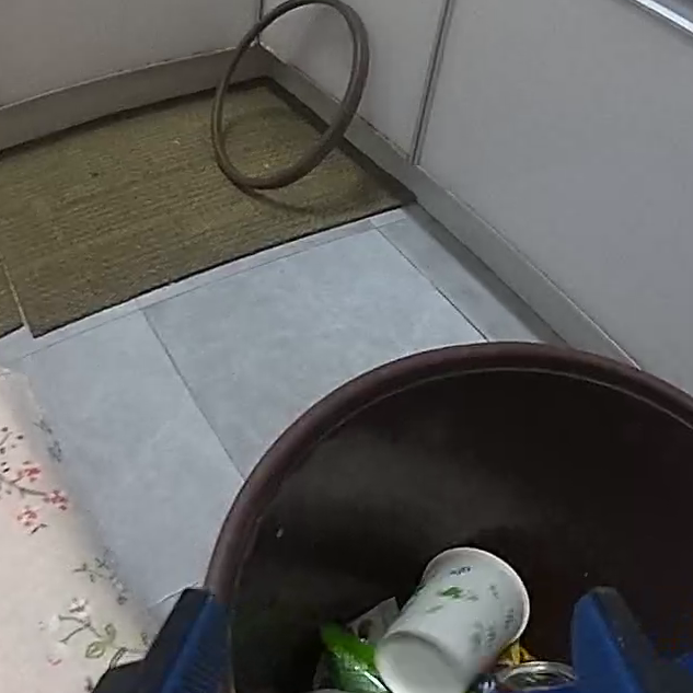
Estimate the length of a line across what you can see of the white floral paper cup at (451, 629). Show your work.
Physical span ≈ 5.9 cm
Opposite edges: (408, 600), (496, 660)
Span in the image = √((496 - 408)² + (660 - 600)²) = 107 px
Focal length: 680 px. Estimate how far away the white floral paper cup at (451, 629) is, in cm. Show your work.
Distance = focal length × physical span / span in the image = 680 × 5.9 / 107 = 37.5 cm
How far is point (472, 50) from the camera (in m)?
0.56
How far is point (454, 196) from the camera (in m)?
0.68
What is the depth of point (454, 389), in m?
0.28
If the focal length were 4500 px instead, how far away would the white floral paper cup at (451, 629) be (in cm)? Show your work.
Distance = focal length × physical span / span in the image = 4500 × 5.9 / 107 = 248.1 cm
